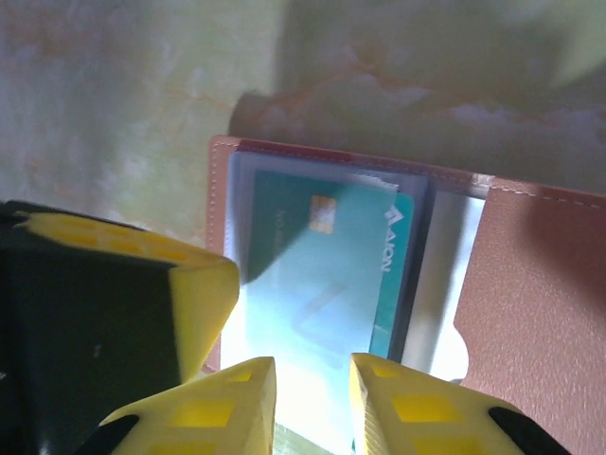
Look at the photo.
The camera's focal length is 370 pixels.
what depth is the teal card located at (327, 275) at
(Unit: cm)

11.6 cm

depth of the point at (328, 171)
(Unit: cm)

11.1 cm

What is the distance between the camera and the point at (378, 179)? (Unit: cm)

10.3 cm

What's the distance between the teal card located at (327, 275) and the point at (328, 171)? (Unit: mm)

32 mm

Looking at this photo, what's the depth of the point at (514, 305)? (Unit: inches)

3.8 in

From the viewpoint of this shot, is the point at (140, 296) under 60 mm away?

no

